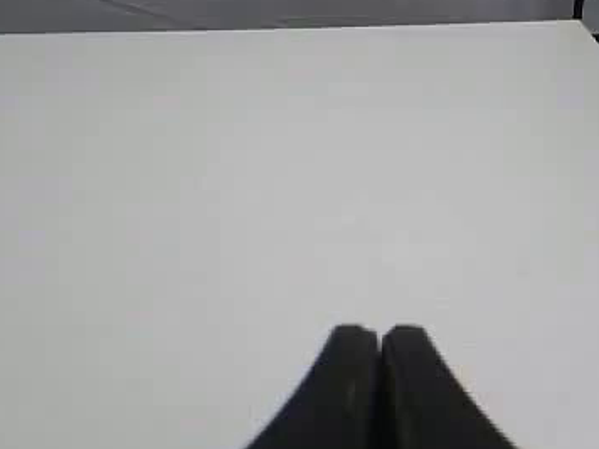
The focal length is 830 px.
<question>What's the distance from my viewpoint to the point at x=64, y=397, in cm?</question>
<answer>38.4</answer>
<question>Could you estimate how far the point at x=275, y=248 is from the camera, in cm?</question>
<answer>47.1</answer>
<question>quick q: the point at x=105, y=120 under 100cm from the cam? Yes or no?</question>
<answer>Yes</answer>
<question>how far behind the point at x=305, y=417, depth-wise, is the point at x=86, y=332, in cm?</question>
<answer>32.9</answer>
